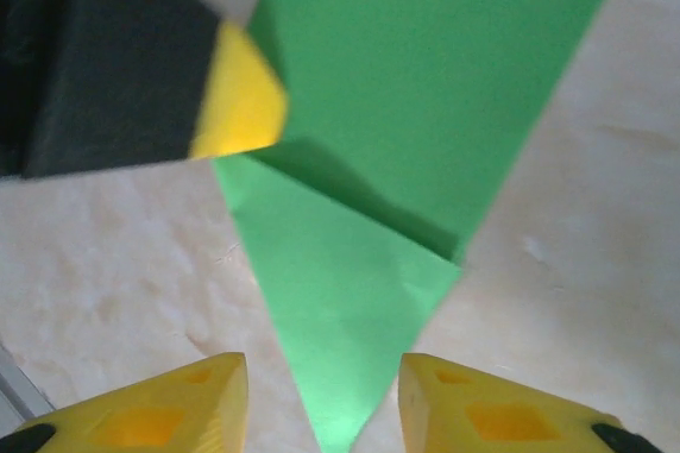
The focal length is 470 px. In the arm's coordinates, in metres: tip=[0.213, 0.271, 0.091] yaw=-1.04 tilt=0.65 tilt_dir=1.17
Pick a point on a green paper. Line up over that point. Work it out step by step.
Green paper: at (420, 33)
Spot straight below the gripper: (415, 310)
Offset right in the image ≈ 0.006 m
Offset up in the image ≈ 0.099 m
Image right, in the arm's axes = (cos(yaw), sin(yaw)) = (cos(-1.04), sin(-1.04)) = (0.506, -0.862)
Image up, in the arm's axes = (-sin(yaw), cos(yaw)) = (0.862, 0.506)
Move = offset right × image right + offset up × image up = 0.006 × (0.506, -0.862) + 0.099 × (0.862, 0.506) = (0.088, 0.045) m
Target = tip + move = (0.213, 0.271) + (0.088, 0.045) = (0.301, 0.316) m
Distance to move = √(0.088² + 0.045²) = 0.099 m
Lined up to begin with (within 0.02 m)? 0.099 ≥ 0.02, so no
